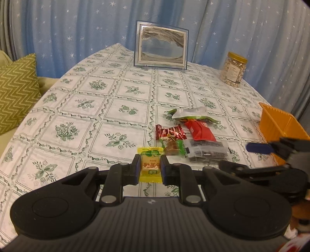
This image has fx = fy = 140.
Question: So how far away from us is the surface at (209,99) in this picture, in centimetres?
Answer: 39.9

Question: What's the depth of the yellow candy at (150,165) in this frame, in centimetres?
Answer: 14.2

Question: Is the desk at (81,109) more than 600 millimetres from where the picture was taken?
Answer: no

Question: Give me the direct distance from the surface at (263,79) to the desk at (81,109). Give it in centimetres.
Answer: 113.5

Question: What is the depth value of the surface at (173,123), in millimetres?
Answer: 293

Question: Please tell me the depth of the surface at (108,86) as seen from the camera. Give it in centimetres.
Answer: 36.5

